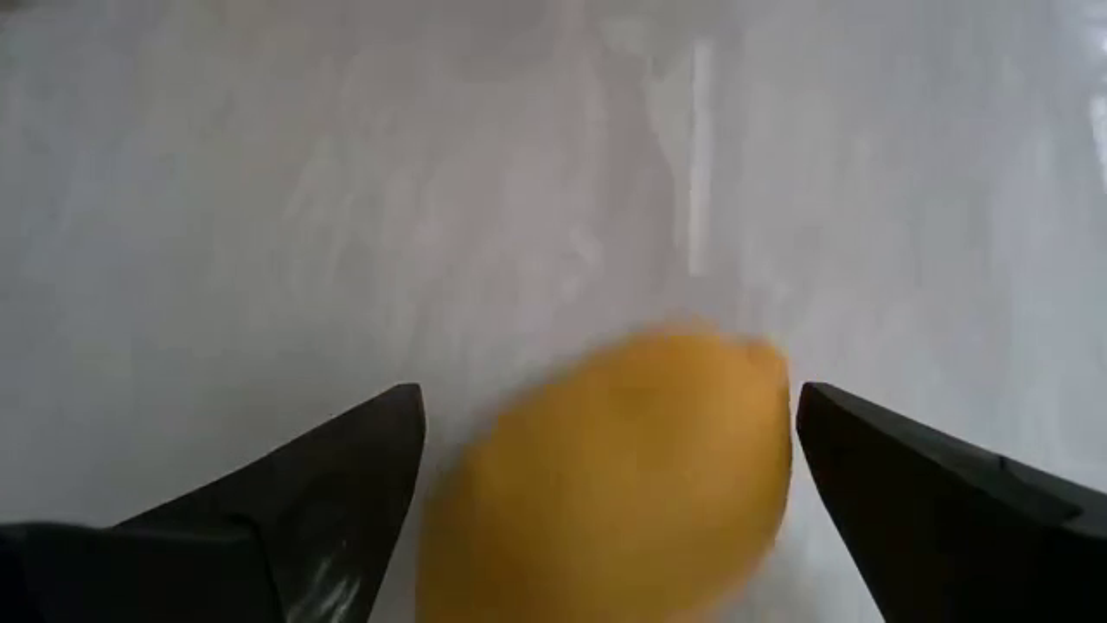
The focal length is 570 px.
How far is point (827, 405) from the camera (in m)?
0.10
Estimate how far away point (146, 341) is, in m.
0.12
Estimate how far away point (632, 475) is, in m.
0.10
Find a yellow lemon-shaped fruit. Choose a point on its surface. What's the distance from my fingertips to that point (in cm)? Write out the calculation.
Where the fingertips would meet: at (617, 412), depth ~ 10.9 cm
Yellow lemon-shaped fruit: at (604, 468), depth ~ 10.6 cm
Ahead = object depth - fingertip depth = 10.6 - 10.9 = -0.3 cm
Right of the fingertips ~ -0.3 cm
Down from the fingertips ~ 1.0 cm
Straight-line distance = sqrt(ahead**2 + right**2 + down**2) = sqrt((-0.3)**2 + (-0.3)**2 + 1.0**2) = 1.1 cm
